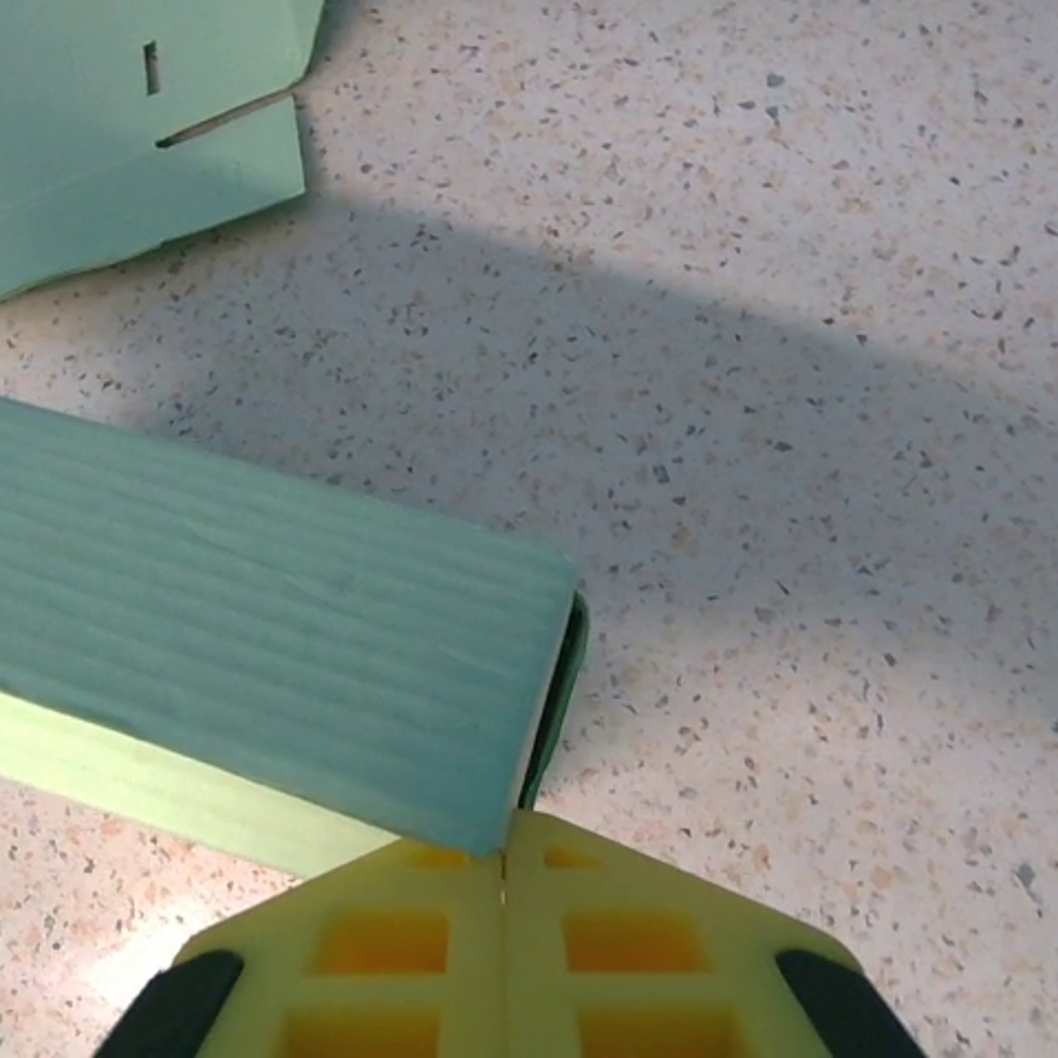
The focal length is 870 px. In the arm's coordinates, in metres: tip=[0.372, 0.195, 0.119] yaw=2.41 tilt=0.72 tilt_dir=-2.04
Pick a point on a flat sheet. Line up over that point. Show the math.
Flat sheet: pixel (29, 133)
Spot straight below the gripper: (610, 794)
Error right in the image ≈ -0.177 m
Error up in the image ≈ 0.202 m
Image right, in the arm's axes = (cos(yaw), sin(yaw)) = (cos(2.41), sin(2.41)) = (-0.744, 0.668)
Image up, in the arm's axes = (-sin(yaw), cos(yaw)) = (-0.668, -0.744)
Move = error right × image right + error up × image up = -0.177 × (-0.744, 0.668) + 0.202 × (-0.668, -0.744) = (-0.003, -0.269) m
New position = tip + move = (0.372, 0.195) + (-0.003, -0.269) = (0.369, -0.074) m
Distance to move = √((-0.003)² + (-0.269)²) = 0.269 m
Lined up already (within 0.02 m)? 0.269 ≥ 0.02, so no
